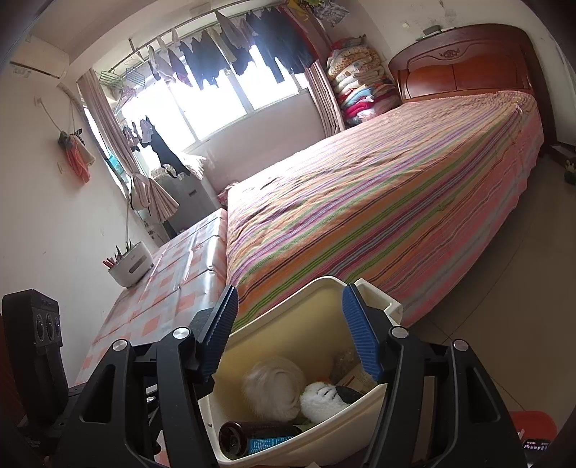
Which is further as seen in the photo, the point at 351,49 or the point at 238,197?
the point at 351,49

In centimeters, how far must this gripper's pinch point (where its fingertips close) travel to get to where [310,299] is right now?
15.6

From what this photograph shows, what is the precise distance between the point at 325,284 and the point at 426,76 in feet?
7.43

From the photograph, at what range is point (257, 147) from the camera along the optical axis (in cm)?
266.0

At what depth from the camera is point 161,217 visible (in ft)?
5.73

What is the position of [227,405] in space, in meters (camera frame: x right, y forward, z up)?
(-0.076, 0.206, -0.208)

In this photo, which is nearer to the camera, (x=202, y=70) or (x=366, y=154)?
(x=366, y=154)

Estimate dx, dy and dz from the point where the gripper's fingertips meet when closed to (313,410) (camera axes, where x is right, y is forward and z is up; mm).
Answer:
(23, 39, -137)

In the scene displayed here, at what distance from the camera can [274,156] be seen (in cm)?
274.7

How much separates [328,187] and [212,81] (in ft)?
7.74

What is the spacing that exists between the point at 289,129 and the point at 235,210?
2196 mm

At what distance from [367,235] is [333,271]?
9.1cm

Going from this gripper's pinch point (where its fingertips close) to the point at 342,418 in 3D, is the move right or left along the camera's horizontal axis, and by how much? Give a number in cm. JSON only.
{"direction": "right", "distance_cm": 3.9}

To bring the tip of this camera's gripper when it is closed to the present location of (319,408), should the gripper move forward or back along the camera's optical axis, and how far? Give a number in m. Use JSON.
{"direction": "forward", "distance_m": 0.037}

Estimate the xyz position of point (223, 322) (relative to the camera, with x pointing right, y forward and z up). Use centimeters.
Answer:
(-3.1, 9.6, -4.1)

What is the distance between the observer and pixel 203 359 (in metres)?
0.07

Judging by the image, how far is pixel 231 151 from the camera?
2593 millimetres

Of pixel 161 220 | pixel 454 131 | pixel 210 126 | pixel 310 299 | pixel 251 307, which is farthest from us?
pixel 210 126

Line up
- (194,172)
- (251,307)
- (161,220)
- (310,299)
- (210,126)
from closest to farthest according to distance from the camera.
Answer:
1. (310,299)
2. (251,307)
3. (161,220)
4. (194,172)
5. (210,126)

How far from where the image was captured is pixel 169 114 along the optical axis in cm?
222.2

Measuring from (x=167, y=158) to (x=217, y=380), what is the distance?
2.04 meters

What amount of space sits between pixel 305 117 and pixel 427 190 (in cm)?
271.2

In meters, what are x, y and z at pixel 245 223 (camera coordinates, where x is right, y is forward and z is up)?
(-0.129, 0.643, 0.036)

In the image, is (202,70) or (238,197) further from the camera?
(202,70)

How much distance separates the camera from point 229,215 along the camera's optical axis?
3.074ft

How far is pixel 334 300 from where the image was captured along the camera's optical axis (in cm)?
27.5

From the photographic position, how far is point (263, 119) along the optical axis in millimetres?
2566
